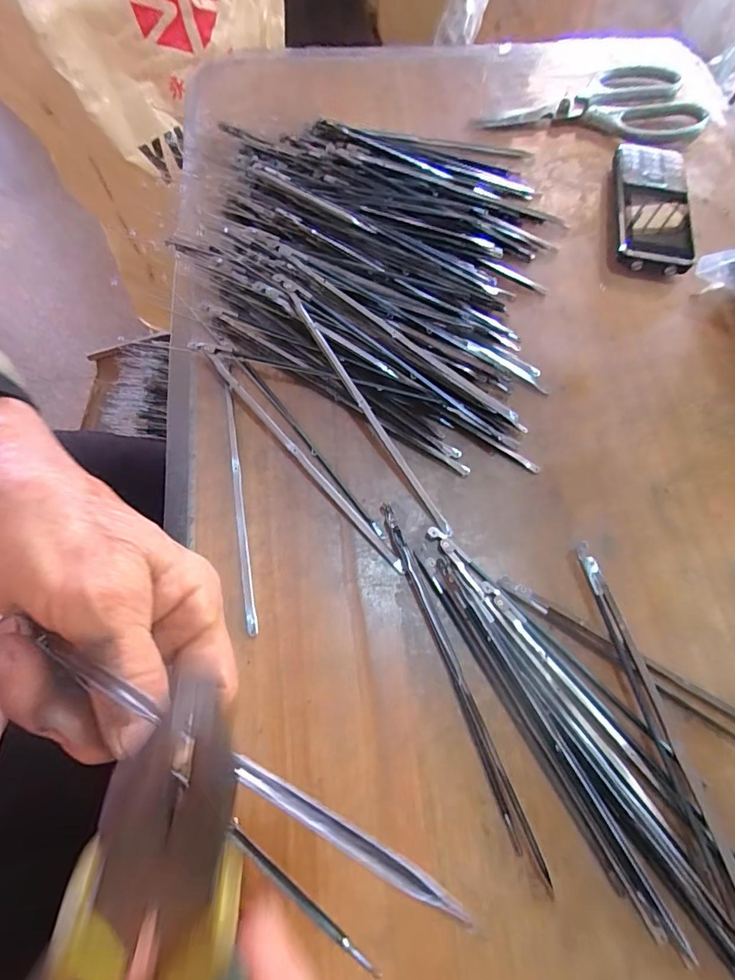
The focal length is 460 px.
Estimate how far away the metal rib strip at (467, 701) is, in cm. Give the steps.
Edges: (382, 504), (549, 892)
Real size across the line of sight ~ 20.9 cm
Size in the image = sqrt((549 - 382)**2 + (892 - 504)**2) = 422 px
Depth = focal length * real size / size in the image = 460 * 20.9 / 422 = 22.8 cm
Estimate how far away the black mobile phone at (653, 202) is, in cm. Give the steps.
Edges: (649, 146), (657, 277)
Real size across the line of sight ~ 10.0 cm
Size in the image = sqrt((657 - 649)**2 + (277 - 146)**2) = 131 px
Depth = focal length * real size / size in the image = 460 * 10.0 / 131 = 35.1 cm
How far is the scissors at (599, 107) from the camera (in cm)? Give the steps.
Edges: (477, 119), (695, 139)
Real size across the line of sight ~ 18.8 cm
Size in the image = sqrt((695 - 477)**2 + (139 - 119)**2) = 219 px
Depth = focal length * real size / size in the image = 460 * 18.8 / 219 = 39.5 cm
